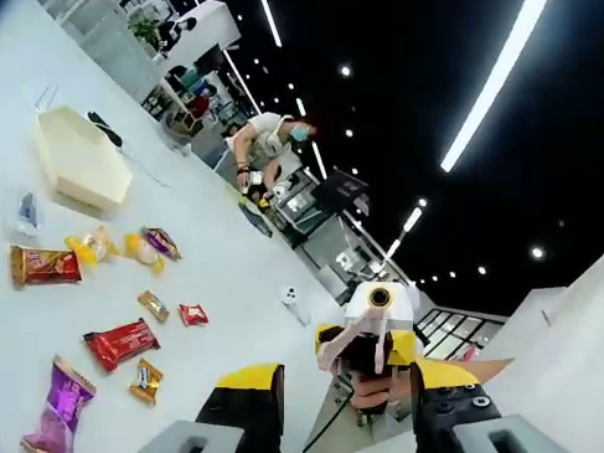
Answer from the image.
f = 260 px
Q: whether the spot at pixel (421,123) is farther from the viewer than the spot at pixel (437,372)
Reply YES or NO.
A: YES
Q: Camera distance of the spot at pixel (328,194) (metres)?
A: 2.26 m
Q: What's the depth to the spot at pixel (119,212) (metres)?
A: 0.34 m
